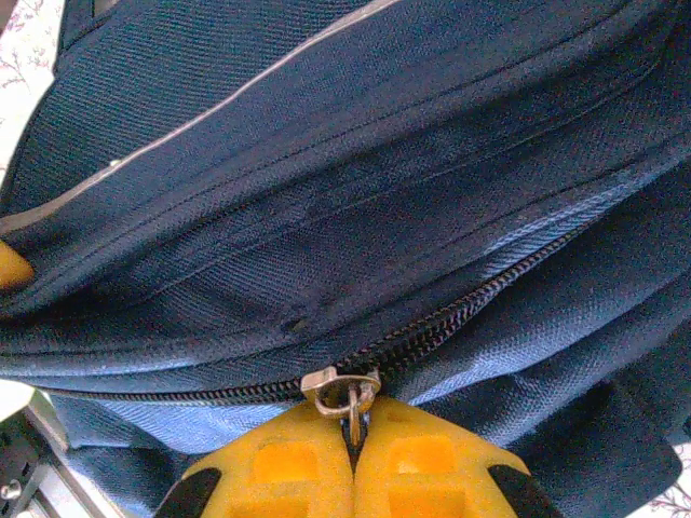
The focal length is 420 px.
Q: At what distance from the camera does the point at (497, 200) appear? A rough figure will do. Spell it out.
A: eight centimetres
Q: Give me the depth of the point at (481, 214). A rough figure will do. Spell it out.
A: eight centimetres
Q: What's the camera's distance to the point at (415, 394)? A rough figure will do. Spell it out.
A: nine centimetres
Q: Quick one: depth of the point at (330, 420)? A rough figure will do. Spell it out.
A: eight centimetres
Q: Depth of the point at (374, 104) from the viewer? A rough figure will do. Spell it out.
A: nine centimetres
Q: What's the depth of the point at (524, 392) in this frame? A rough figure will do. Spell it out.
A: ten centimetres
